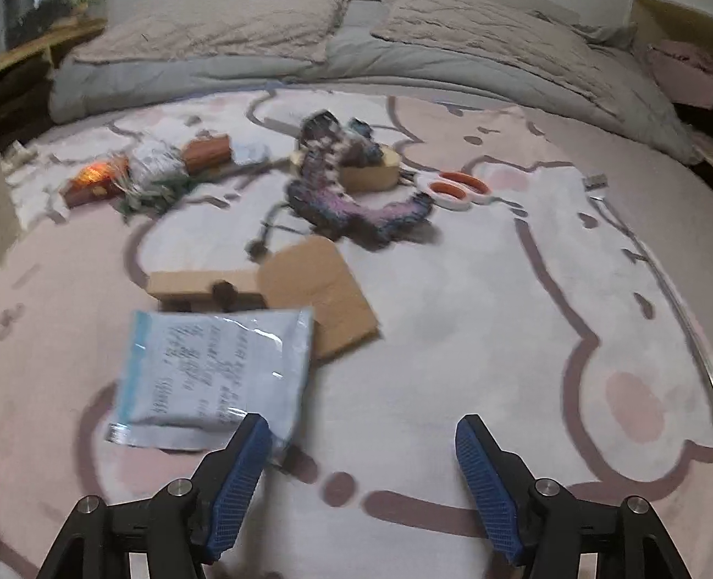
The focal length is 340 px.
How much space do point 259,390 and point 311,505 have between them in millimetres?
49

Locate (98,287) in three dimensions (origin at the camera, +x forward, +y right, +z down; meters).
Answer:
(0.173, -0.166, -0.008)

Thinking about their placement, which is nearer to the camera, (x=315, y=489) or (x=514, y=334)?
(x=315, y=489)

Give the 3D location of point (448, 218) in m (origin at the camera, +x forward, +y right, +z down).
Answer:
(0.236, 0.066, -0.052)

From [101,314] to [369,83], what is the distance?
706mm

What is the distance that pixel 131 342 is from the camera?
0.457ft

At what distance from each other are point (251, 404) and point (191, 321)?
5.1 centimetres

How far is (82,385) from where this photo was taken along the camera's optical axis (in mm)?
125

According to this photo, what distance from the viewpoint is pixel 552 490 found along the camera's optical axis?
0.205 ft

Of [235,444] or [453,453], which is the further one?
[453,453]

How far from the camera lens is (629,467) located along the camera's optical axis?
10.5cm

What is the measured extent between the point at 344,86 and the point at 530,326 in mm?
662

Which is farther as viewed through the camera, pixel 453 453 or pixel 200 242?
pixel 200 242

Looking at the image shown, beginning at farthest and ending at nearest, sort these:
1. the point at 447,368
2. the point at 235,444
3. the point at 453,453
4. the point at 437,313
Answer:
the point at 437,313
the point at 447,368
the point at 453,453
the point at 235,444

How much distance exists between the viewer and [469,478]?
0.09 meters

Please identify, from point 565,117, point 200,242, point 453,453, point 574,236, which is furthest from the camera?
point 565,117

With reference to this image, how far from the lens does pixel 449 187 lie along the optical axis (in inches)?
10.45

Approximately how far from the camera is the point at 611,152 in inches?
19.38

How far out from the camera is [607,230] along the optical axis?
9.24 inches

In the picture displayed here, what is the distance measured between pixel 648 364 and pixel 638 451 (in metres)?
0.06

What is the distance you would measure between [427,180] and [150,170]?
231 millimetres

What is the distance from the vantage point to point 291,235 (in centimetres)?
21.1

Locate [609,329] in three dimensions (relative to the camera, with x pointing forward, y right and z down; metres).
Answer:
(0.164, 0.154, 0.019)
